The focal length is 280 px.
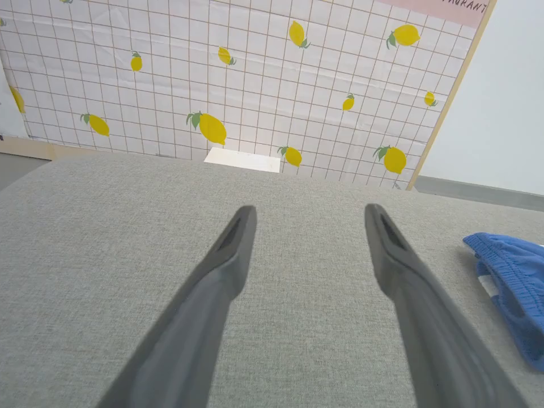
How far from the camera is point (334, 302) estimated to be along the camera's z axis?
210 mm

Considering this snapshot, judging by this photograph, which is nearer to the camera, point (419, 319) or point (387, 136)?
point (419, 319)

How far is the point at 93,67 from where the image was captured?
0.758 m

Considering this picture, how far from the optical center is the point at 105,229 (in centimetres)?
25.4

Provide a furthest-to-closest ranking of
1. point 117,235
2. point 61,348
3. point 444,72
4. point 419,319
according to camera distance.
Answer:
point 444,72
point 117,235
point 61,348
point 419,319

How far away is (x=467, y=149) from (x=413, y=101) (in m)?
0.455

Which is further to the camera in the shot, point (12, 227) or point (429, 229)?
point (429, 229)

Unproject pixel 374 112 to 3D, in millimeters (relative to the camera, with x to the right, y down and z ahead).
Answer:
(303, -272, 777)

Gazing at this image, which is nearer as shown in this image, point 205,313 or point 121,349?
point 205,313

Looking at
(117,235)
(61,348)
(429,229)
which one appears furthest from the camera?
(429,229)

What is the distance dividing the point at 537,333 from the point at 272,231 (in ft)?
0.731

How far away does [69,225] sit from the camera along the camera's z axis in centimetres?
25.6

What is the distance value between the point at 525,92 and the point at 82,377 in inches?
52.68

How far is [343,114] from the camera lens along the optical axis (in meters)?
0.788

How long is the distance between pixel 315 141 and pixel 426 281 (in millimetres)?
809

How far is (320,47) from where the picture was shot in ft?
2.266

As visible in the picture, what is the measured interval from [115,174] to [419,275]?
349mm

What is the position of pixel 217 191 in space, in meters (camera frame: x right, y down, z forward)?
(-0.062, -0.015, 0.321)

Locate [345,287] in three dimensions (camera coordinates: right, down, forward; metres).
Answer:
(0.060, 0.068, 0.222)

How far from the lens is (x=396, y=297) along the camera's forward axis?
2.94 inches

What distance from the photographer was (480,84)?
0.869m

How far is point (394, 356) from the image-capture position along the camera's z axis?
0.180 meters

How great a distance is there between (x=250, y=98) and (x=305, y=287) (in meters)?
0.677
